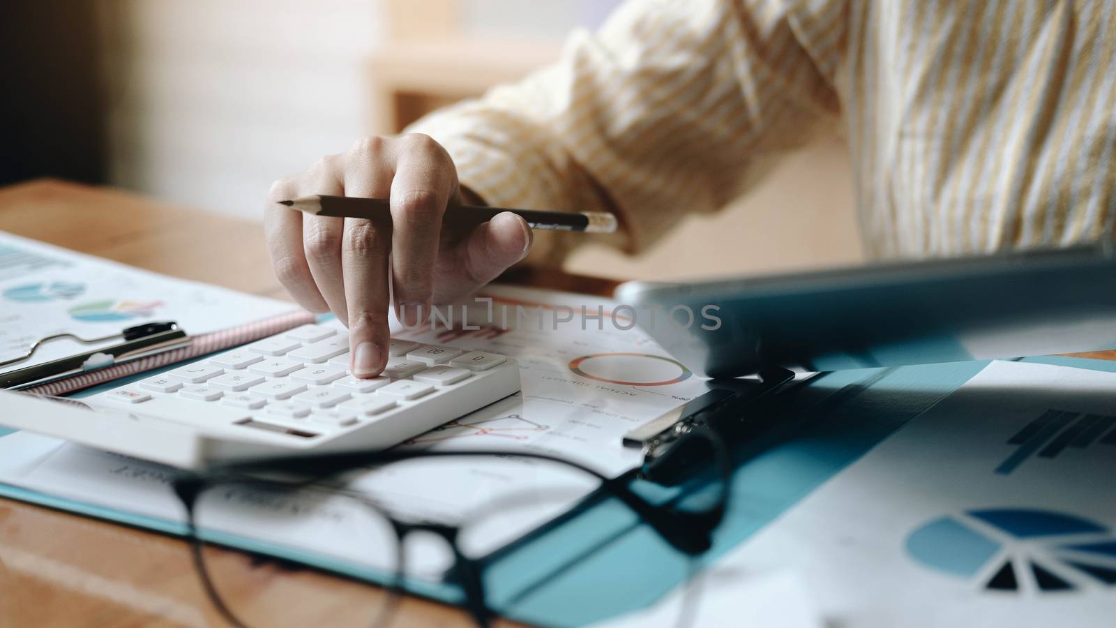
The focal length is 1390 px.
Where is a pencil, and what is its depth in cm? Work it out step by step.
Position in the image: (457, 215)
Edge pixels: (279, 202), (614, 221)
Span in pixels = √((614 − 279)² + (221 − 202)²) = 336 px
True span ≈ 14.5 cm
Depth = focal length × true span ÷ span in pixels = 1390 × 14.5 ÷ 336 = 60.0 cm
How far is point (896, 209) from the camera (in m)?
0.80
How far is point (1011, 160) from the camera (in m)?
0.72
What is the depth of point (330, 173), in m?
0.61
